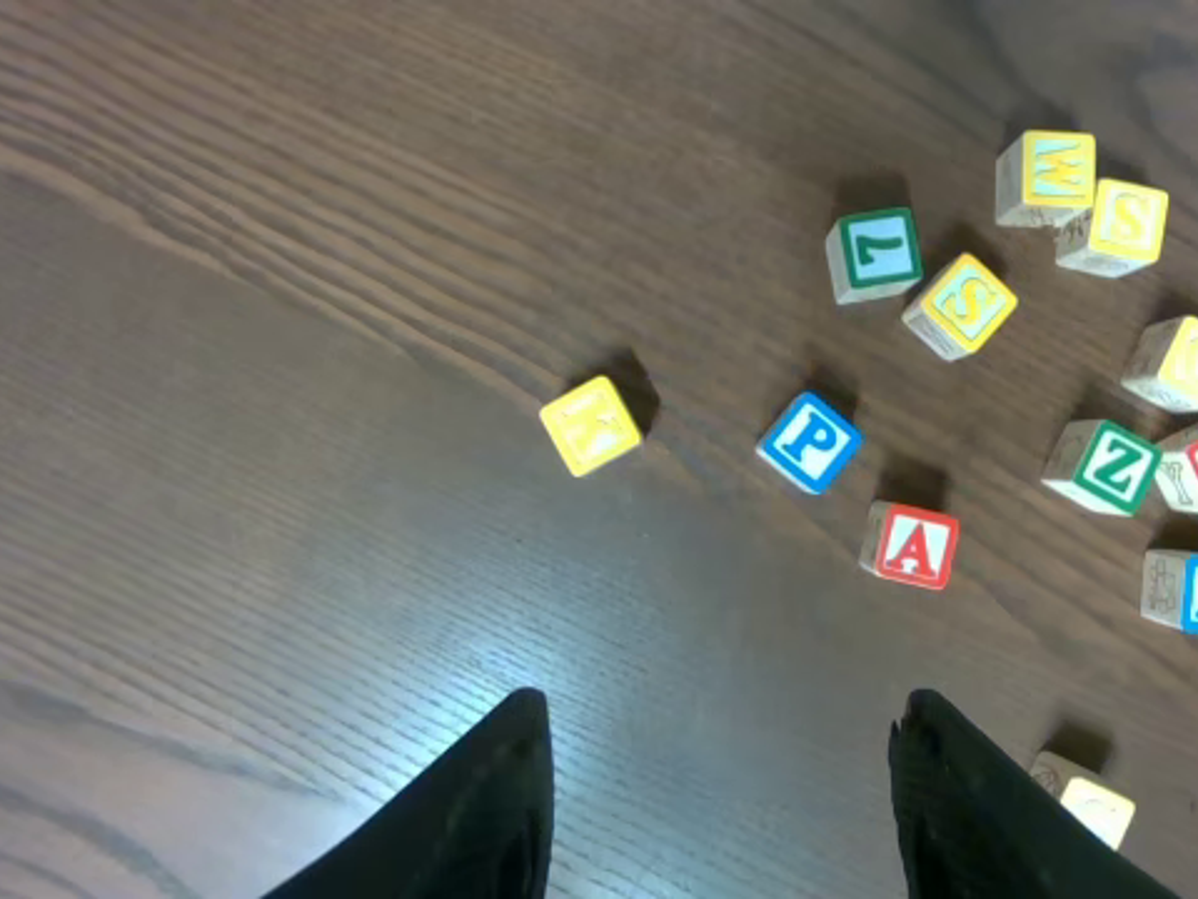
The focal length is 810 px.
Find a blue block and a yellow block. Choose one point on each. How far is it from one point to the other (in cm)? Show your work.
Blue block: at (807, 448), depth ≈ 32.0 cm
Yellow block: at (1129, 203), depth ≈ 32.6 cm
Offset across the image ≈ 16.5 cm
Depth offset = 32.6 - 32.0 = 0.6 cm
Distance = sqrt(offset across the image^2 + depth offset^2) = sqrt(16.5^2 + 0.6^2) = 16.5 cm
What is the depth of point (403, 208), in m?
0.345
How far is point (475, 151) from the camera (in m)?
0.347
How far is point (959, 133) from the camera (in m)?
0.356
